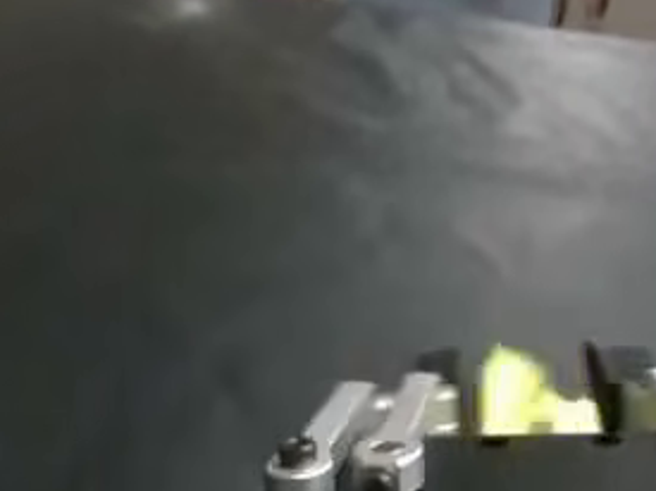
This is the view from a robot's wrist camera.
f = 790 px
Depth to the spot at (545, 306), please. Answer: About 30.1 cm.
Depth to the spot at (223, 60), please. Answer: About 45.2 cm.
Depth to the spot at (256, 129), please. Answer: About 39.6 cm.
Depth to the spot at (640, 144), please. Answer: About 40.3 cm.
Depth to the spot at (199, 60), please. Answer: About 45.3 cm.
Depth to the spot at (296, 220), please. Answer: About 34.1 cm.
How far is it from the spot at (223, 60) over to the spot at (640, 144)? Answer: About 23.7 cm.
